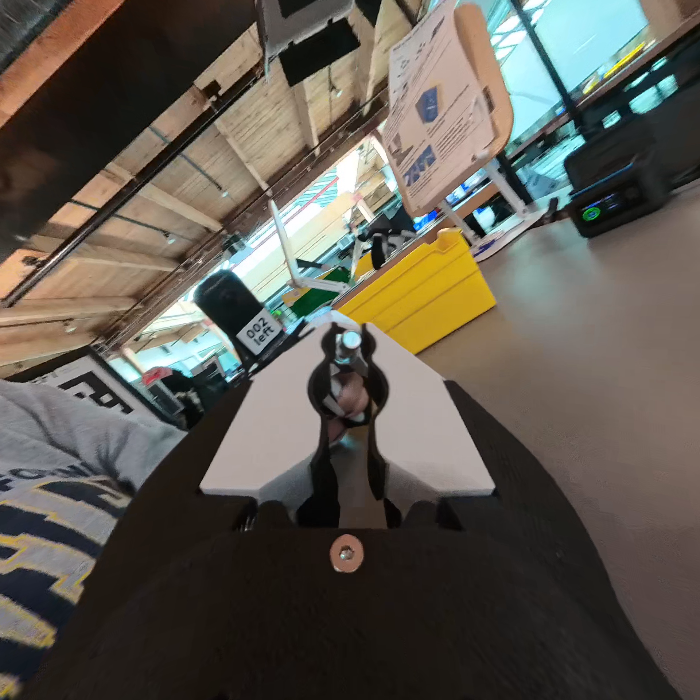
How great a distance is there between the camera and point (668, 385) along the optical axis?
0.471 feet

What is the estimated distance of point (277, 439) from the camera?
76 mm

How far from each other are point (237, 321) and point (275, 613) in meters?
0.258

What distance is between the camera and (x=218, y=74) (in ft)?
9.969

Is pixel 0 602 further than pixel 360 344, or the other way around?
pixel 0 602

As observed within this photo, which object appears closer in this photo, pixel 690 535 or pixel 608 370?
pixel 690 535

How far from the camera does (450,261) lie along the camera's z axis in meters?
0.341

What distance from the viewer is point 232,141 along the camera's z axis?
3.864 m

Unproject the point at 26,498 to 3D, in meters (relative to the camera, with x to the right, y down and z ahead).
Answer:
(-0.275, 0.126, 0.249)

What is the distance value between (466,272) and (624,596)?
1.001 feet

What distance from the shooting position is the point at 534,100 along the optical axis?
11.519 ft

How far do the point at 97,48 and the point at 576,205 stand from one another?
2.781 metres

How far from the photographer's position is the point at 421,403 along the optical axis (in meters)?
0.087

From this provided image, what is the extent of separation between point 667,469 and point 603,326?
0.410 feet

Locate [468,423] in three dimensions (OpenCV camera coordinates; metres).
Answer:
(0.032, 0.020, 0.080)

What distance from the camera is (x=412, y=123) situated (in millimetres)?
651

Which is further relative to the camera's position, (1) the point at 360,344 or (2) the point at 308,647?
(1) the point at 360,344
